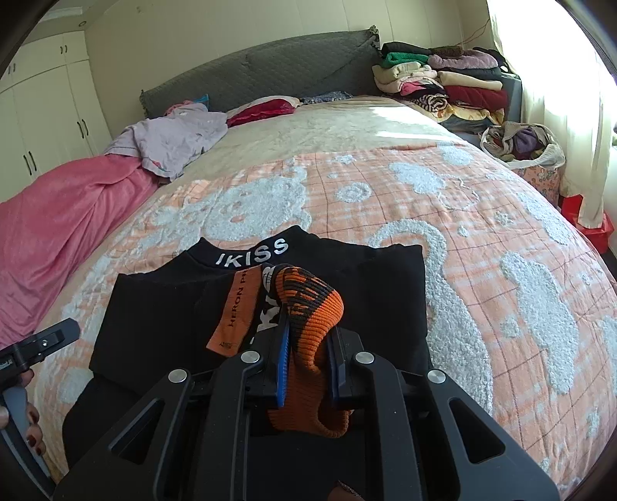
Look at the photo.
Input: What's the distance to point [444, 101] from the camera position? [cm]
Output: 103.0
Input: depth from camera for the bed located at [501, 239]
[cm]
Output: 23.4
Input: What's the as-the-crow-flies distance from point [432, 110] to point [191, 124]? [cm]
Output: 140.1
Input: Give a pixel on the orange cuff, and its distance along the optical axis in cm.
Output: [312, 308], 10.3 cm
